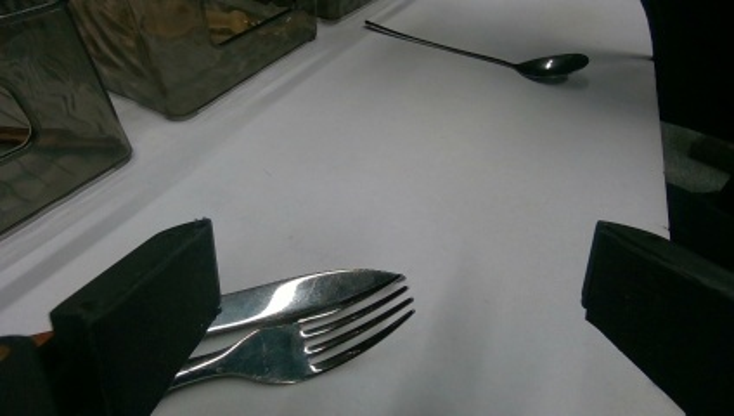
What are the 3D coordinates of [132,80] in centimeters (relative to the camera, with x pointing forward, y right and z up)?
(21.2, -13.4, 7.3)

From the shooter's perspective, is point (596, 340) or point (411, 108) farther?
point (411, 108)

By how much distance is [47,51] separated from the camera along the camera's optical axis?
0.470 feet

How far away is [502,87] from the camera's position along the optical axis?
281 mm

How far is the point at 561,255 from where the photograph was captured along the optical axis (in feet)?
0.590

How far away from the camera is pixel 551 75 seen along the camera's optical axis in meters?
0.290

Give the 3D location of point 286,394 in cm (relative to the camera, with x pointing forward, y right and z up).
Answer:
(12.8, -2.8, -6.4)

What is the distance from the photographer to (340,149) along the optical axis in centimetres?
21.7

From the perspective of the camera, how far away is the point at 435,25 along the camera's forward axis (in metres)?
0.346

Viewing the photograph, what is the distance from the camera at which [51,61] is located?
0.146 meters

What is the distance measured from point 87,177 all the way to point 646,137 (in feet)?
1.096

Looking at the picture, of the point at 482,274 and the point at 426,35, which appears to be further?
the point at 426,35

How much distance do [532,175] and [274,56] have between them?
0.631 feet

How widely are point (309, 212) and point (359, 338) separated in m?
0.067

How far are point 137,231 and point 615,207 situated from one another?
243 mm

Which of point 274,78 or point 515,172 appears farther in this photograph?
point 274,78

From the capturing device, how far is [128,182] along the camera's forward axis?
18.5 cm

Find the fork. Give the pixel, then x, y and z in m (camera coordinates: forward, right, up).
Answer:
(298,340), at (0.138, -0.025, -0.049)
